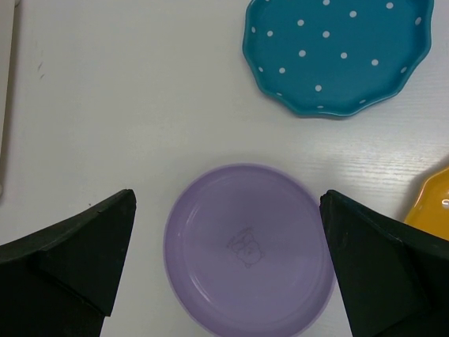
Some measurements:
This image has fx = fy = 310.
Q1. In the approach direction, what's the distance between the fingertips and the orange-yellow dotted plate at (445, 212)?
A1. 7.0 cm

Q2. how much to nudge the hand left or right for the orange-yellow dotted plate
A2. 21.3 cm to the right

